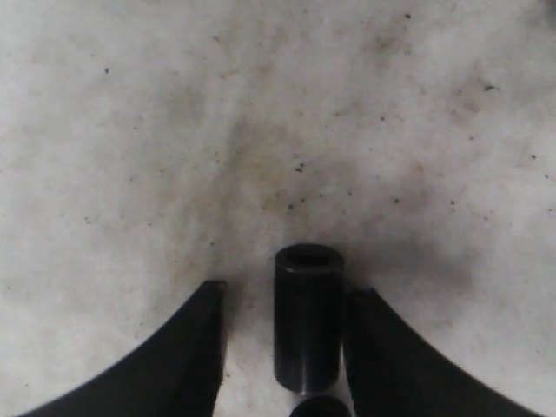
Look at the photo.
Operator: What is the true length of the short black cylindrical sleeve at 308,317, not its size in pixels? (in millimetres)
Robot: Roughly 38 millimetres
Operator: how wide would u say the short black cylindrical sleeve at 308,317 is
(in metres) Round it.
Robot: Roughly 0.02 metres
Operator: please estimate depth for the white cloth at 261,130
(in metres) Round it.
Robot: Roughly 0.11 metres
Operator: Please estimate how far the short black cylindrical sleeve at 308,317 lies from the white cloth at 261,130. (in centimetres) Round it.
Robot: Roughly 5 centimetres
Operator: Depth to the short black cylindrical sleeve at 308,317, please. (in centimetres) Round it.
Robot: Roughly 11 centimetres
